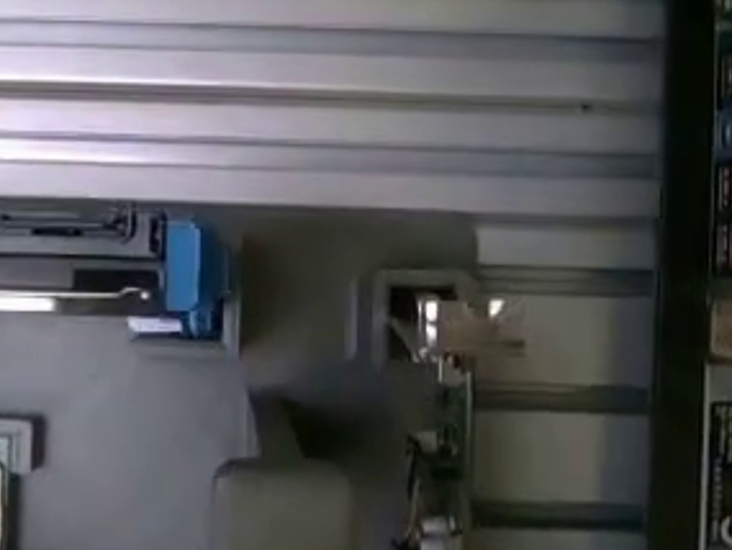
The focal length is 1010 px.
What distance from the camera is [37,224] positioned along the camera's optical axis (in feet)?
0.595

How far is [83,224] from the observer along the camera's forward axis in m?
0.183

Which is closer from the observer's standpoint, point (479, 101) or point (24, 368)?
point (24, 368)

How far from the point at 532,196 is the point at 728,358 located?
8.0 centimetres

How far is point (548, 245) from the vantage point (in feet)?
1.170

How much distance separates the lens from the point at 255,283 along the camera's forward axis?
33.7 cm

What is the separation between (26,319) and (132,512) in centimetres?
7.2

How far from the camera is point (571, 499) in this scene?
0.356m

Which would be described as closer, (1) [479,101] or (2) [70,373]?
(2) [70,373]

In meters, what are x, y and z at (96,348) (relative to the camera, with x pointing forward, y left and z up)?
(0.328, 0.089, -0.024)

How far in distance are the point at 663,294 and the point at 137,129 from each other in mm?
182

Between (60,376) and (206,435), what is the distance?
52 mm

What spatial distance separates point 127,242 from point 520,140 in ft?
0.658

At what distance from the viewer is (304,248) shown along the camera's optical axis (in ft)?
1.118

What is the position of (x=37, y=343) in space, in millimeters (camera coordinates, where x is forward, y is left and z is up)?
(325, 109, -23)

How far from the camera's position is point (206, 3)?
342mm

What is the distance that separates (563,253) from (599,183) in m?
0.027

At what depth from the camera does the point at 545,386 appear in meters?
0.357

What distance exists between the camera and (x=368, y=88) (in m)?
0.349

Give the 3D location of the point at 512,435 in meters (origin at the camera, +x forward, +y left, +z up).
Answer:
(0.354, -0.048, -0.054)
